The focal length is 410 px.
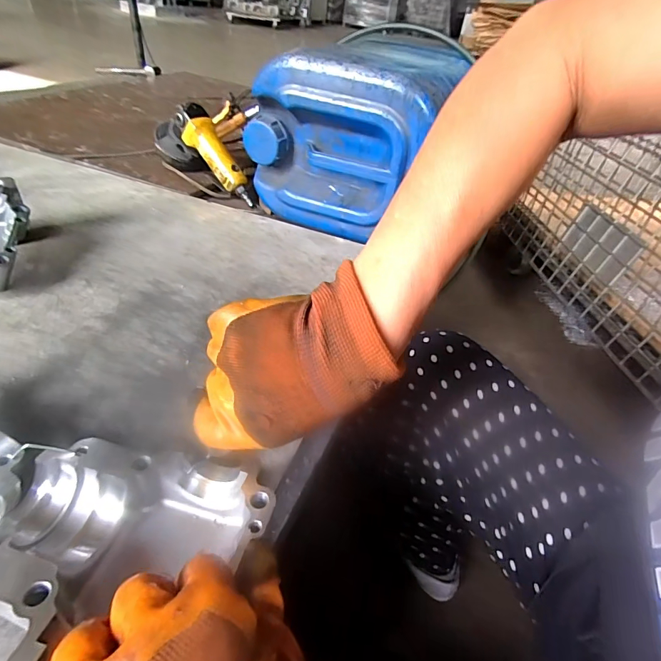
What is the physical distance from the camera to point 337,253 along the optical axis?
58.4 centimetres

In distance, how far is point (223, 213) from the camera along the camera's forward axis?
25.18 inches

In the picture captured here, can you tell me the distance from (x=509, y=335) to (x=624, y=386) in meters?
0.31

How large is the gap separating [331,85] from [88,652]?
58.0 centimetres

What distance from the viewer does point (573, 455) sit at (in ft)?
1.35

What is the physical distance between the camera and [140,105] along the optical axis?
1.06 m

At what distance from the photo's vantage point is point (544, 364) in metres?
1.13

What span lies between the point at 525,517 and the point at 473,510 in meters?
0.05

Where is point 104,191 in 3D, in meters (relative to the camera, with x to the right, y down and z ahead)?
(-0.364, -0.224, 0.659)

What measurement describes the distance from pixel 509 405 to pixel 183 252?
43.9 cm

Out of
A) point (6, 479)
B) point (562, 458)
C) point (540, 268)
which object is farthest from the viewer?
point (540, 268)

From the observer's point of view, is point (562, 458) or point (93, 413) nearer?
point (93, 413)

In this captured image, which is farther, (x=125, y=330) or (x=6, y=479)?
(x=125, y=330)

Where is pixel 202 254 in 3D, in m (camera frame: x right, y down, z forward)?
(-0.171, -0.101, 0.544)

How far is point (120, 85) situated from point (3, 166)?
2.121 feet

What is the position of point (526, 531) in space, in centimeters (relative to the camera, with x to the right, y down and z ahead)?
(19.5, 20.0, 40.7)

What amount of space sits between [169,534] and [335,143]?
536 millimetres

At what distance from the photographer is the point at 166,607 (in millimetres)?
170

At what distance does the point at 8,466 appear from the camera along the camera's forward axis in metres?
0.25

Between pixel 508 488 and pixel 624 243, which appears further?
pixel 624 243

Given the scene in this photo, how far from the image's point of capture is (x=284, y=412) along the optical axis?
24.1 cm

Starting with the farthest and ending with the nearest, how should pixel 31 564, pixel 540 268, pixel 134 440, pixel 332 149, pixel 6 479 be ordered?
1. pixel 540 268
2. pixel 332 149
3. pixel 134 440
4. pixel 6 479
5. pixel 31 564

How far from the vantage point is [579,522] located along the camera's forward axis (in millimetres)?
394
